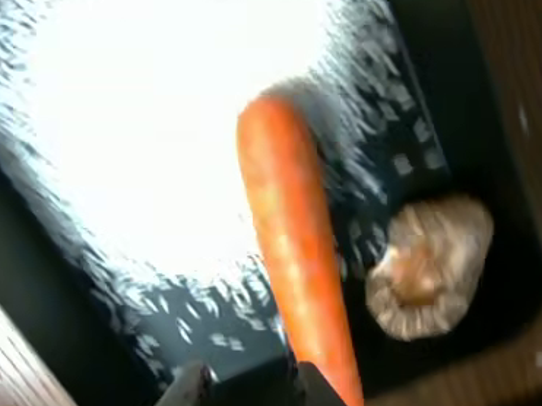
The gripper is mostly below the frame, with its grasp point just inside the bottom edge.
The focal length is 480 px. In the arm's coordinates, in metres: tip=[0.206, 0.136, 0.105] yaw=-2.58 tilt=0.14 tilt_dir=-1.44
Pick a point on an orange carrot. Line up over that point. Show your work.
Orange carrot: at (291, 249)
Where the gripper would land: (232, 213)
Error right in the picture ≈ 0.019 m
Error up in the picture ≈ 0.001 m
Picture right, in the arm's axes = (cos(yaw), sin(yaw)) = (cos(-2.58), sin(-2.58)) = (-0.846, -0.533)
Picture up, in the arm's axes = (-sin(yaw), cos(yaw)) = (0.533, -0.846)
Move = error right × picture right + error up × picture up = 0.019 × (-0.846, -0.533) + 0.001 × (0.533, -0.846) = (-0.016, -0.011) m
Goal = tip + move = (0.206, 0.136) + (-0.016, -0.011) = (0.190, 0.125) m
Distance to move = √((-0.016)² + (-0.011)²) = 0.019 m
Lined up to begin with (within 0.02 m)? 0.019 < 0.02, so yes
